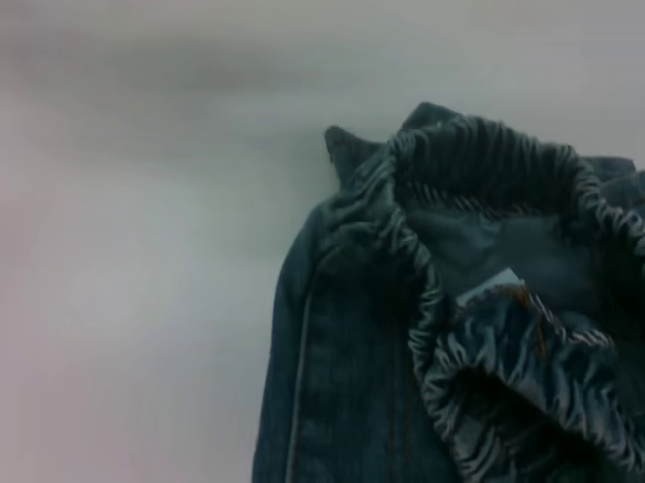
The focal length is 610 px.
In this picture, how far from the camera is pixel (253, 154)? roughly 32.7 cm
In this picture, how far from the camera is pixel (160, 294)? roughly 28.1 cm
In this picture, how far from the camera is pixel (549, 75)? roughly 37.5 cm
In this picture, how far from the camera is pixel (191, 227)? roughly 30.2 cm
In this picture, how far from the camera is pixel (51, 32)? roughly 36.0 cm
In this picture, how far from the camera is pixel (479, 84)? roughly 36.7 cm
